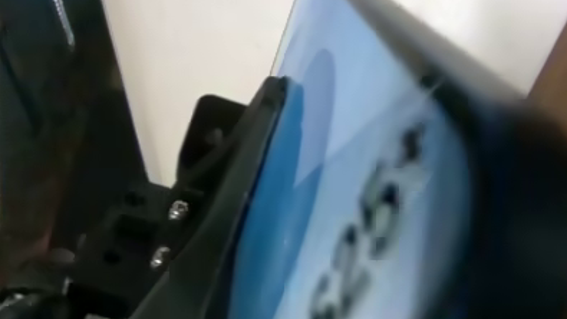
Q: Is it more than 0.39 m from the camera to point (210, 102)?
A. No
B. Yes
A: A
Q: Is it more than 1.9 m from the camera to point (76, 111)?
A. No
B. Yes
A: B
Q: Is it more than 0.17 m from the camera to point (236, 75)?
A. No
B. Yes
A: B
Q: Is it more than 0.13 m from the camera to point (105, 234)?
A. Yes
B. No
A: A
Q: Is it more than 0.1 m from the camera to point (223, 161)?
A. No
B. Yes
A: B
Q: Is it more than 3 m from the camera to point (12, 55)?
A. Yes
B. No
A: B
